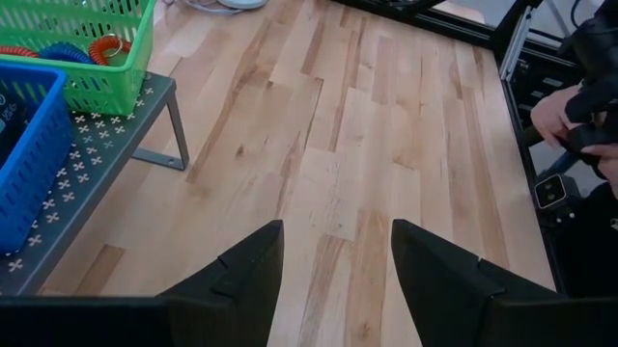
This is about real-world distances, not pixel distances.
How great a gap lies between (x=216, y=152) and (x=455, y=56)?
1.838ft

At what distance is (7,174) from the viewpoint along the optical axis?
15.7cm

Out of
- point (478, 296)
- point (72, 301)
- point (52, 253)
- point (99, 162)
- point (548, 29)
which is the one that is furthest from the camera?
point (548, 29)

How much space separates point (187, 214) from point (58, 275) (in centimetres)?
12.9

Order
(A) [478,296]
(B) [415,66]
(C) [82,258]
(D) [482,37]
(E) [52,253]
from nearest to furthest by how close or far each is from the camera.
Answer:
(A) [478,296], (E) [52,253], (C) [82,258], (B) [415,66], (D) [482,37]

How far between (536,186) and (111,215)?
0.587 metres

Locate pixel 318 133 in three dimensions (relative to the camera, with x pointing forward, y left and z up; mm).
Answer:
(470, -10, 64)

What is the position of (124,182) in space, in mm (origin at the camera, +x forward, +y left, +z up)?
(365, 220, -8)

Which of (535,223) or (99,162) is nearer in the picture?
(99,162)

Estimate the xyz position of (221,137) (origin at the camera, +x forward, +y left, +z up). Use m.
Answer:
(0.429, 0.124, 0.053)

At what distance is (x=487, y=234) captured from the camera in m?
0.431

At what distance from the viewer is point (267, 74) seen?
0.519m

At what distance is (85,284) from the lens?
0.981 feet

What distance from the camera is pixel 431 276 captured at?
3.14 inches

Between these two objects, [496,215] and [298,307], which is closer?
[298,307]

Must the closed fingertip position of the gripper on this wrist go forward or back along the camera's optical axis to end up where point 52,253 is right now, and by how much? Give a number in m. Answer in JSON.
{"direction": "forward", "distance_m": 0.076}

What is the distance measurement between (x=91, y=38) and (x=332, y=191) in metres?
0.303

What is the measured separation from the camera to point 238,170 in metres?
0.407

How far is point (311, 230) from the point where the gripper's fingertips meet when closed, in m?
0.275

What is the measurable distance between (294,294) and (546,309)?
0.313 metres

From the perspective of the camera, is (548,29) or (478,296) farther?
(548,29)

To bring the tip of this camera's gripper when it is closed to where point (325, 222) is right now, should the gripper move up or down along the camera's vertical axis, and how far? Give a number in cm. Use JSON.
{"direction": "down", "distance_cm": 3.8}

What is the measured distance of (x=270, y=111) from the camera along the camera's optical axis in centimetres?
47.5

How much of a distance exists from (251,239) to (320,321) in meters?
0.275

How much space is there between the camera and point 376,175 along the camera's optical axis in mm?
449

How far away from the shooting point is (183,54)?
50.6cm

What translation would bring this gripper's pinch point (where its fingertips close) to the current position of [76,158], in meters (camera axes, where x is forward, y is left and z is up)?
(0.111, 0.177, 0.032)
